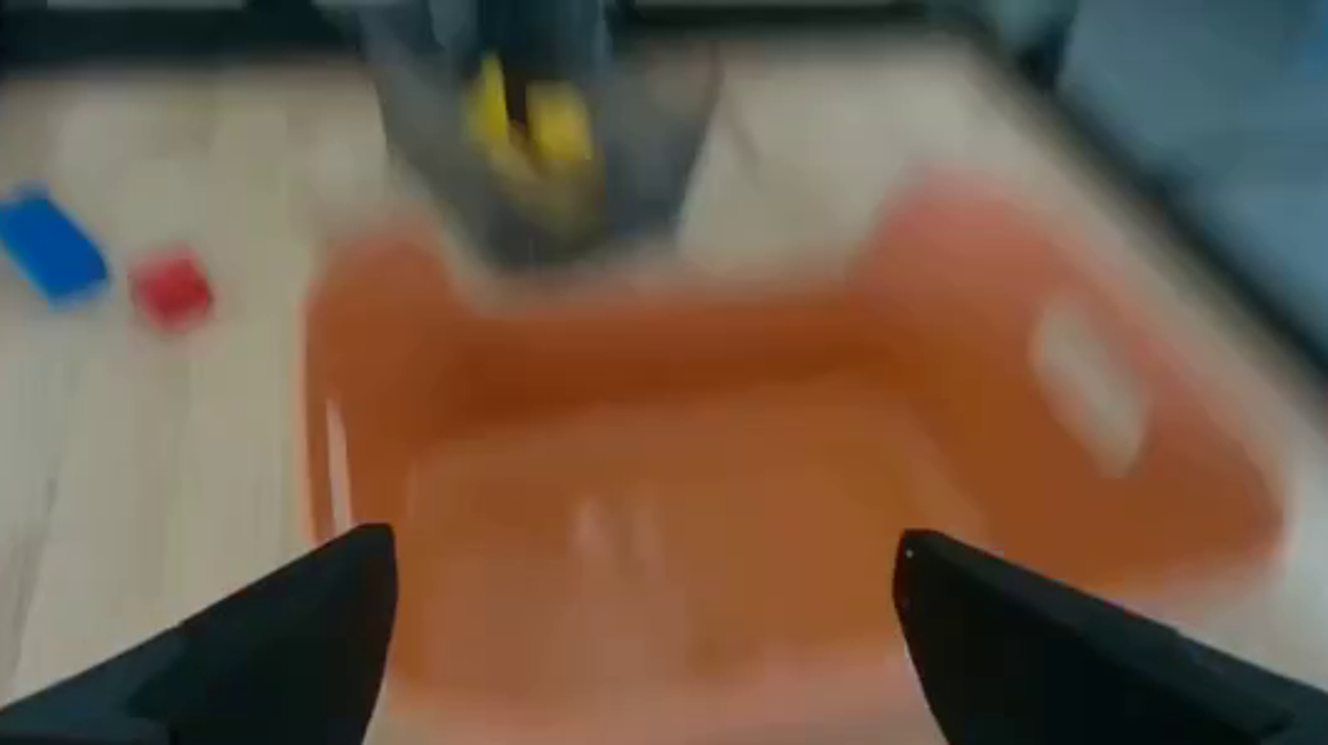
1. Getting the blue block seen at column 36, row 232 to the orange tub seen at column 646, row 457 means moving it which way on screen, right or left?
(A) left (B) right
B
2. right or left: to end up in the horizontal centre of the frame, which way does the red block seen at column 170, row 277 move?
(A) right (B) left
A
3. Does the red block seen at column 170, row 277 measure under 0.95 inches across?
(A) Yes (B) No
B
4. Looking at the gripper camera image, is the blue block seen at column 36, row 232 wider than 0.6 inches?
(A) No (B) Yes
B
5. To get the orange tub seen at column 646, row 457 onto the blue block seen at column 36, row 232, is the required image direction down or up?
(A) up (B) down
A
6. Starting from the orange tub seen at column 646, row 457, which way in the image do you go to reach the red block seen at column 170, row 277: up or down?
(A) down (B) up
B
